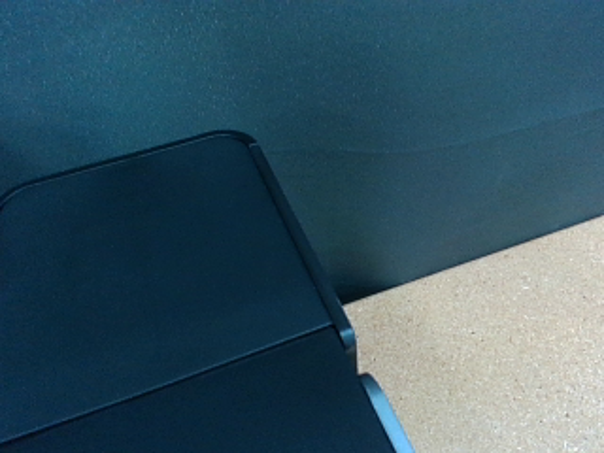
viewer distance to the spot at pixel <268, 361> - 7 inches
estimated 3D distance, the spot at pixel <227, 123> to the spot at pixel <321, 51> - 3 inches
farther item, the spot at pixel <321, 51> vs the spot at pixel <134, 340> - The spot at pixel <321, 51>
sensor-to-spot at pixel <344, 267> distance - 22 inches
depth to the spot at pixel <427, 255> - 22 inches
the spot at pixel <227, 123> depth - 16 inches
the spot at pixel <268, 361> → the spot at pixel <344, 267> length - 15 inches
